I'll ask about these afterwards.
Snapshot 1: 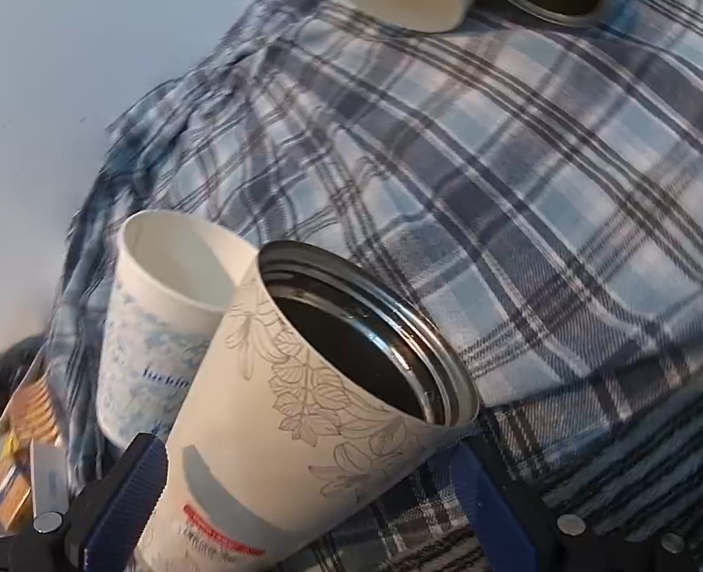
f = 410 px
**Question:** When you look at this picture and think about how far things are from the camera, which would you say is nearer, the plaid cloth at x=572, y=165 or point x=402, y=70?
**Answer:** plaid cloth at x=572, y=165

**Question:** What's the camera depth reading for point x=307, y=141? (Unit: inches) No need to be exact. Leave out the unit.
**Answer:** 8

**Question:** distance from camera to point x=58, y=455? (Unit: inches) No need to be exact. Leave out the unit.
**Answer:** 11

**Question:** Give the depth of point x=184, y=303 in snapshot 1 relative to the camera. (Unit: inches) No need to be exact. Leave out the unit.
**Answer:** 6

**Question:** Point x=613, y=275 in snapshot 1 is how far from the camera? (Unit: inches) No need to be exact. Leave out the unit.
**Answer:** 4

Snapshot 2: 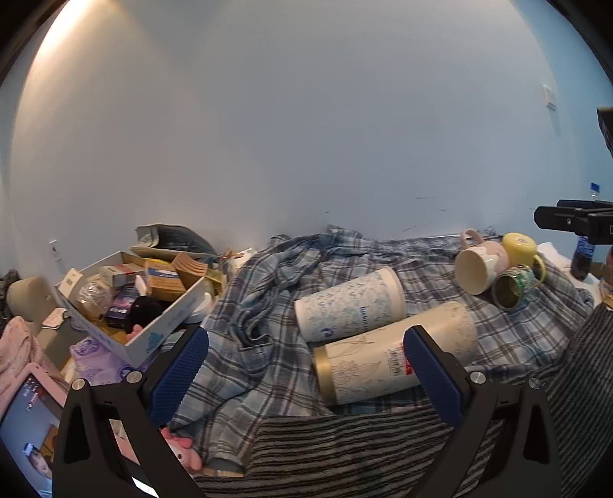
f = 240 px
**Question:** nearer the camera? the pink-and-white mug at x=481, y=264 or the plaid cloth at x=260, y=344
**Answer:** plaid cloth

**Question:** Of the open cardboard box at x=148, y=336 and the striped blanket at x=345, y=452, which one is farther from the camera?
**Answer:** open cardboard box

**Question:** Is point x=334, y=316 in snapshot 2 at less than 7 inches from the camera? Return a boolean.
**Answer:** false

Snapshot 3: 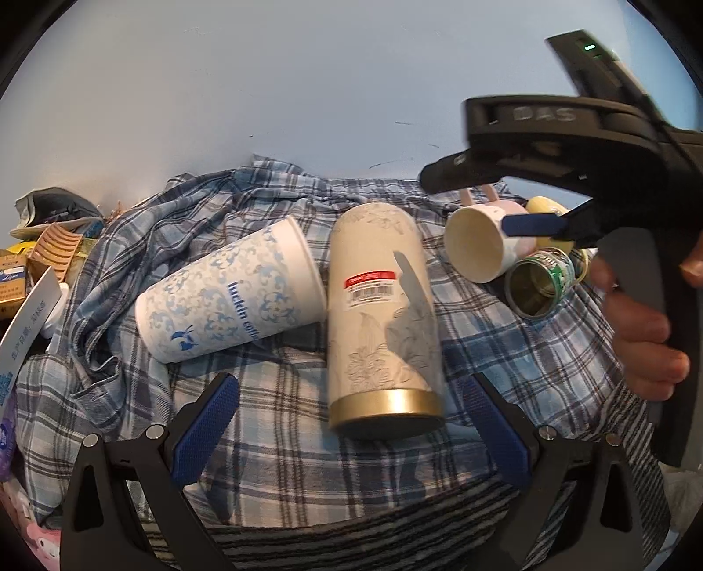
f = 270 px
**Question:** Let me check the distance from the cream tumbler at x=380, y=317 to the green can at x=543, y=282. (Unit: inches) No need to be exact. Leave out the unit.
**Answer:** 9

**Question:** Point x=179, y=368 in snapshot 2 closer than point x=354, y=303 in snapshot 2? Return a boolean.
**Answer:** true

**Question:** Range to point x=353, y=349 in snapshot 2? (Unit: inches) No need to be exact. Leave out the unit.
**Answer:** 8

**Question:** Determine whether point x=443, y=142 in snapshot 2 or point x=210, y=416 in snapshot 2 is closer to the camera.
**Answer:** point x=210, y=416 in snapshot 2

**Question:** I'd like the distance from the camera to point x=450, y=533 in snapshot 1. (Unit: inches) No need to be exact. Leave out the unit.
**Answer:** 5

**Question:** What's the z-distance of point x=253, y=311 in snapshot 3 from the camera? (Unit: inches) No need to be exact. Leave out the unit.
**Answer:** 6

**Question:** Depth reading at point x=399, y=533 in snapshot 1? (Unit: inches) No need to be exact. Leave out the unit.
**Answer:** 5

